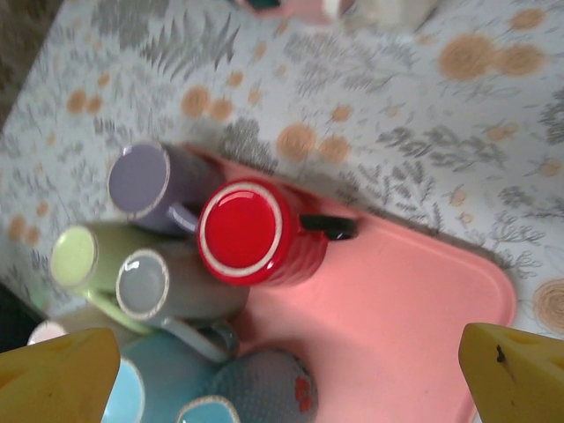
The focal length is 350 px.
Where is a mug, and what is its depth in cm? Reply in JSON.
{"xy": [261, 235], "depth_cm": 25.0}
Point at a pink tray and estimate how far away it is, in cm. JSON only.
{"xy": [374, 323], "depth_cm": 28.8}
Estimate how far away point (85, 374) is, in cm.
8.0
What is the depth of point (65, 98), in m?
0.512
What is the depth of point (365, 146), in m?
0.325
